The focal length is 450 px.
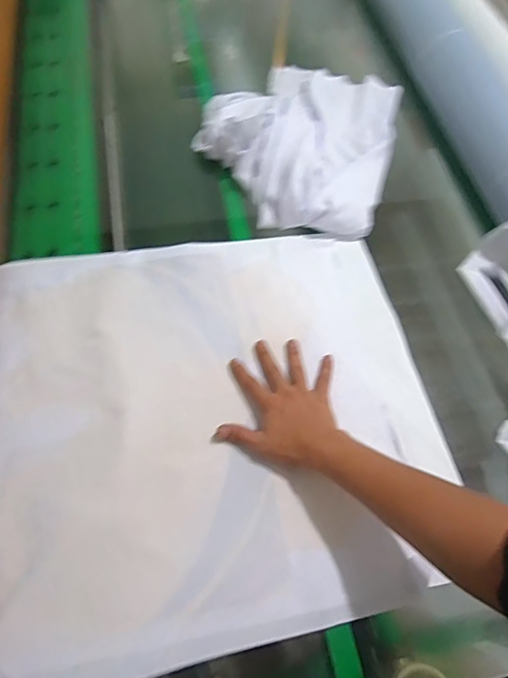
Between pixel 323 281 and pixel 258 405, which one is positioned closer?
pixel 258 405

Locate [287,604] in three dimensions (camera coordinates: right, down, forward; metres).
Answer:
(0.036, 0.287, 0.485)

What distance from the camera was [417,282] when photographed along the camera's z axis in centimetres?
121.2

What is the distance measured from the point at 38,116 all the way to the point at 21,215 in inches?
9.65

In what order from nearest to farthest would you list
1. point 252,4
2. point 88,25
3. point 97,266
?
point 97,266 → point 88,25 → point 252,4

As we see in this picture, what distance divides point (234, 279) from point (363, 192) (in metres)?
0.27

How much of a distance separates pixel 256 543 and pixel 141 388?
9.60 inches

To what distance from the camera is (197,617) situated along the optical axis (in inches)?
18.50

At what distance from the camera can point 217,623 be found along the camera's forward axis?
1.536ft

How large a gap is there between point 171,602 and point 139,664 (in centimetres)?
5.9

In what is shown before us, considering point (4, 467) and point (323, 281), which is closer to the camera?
point (4, 467)

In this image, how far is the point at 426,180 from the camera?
1115 millimetres

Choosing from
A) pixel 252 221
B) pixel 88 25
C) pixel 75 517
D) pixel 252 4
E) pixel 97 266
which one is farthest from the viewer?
pixel 252 4

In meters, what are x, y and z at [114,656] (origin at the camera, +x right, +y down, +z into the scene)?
(-0.141, 0.319, 0.449)

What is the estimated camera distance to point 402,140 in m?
1.12

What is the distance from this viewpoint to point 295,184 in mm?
711

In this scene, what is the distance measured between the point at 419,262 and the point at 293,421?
2.717ft

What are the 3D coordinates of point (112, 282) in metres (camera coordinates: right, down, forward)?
(-0.212, -0.085, 0.670)

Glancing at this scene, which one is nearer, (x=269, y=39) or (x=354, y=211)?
(x=354, y=211)

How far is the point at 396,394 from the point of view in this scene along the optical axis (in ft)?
1.99

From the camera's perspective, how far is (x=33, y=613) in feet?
1.54

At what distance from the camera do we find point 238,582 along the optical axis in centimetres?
49.1

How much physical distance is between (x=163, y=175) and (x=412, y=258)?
1.40 metres
